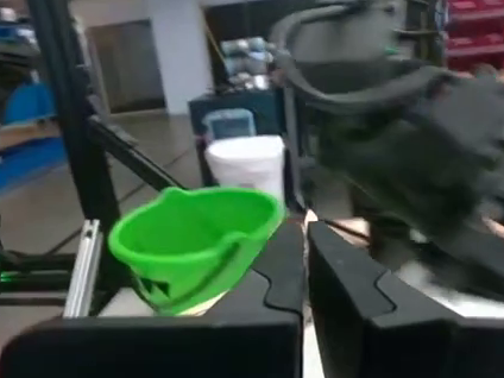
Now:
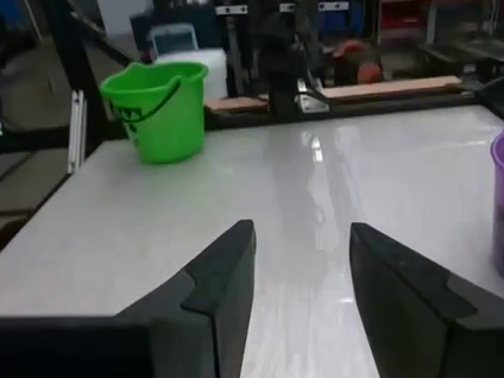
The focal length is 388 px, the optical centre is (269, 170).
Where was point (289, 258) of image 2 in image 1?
out of view
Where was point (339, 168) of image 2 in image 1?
out of view
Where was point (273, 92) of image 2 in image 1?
[379, 235]
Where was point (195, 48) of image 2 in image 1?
[252, 134]
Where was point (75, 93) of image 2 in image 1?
[88, 223]
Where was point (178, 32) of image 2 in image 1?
[236, 117]
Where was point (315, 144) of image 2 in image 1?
hidden
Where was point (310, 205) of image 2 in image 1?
out of view
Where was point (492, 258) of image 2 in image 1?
out of view
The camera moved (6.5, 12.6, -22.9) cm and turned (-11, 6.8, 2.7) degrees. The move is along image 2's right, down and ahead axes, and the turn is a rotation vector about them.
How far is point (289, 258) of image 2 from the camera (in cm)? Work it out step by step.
Same point in image 1: out of view, so can't triangulate
Depth by eye ≈ 40.6 cm
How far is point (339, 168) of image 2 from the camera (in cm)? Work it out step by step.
Same point in image 1: out of view, so can't triangulate
Depth by eye ≈ 55.6 cm
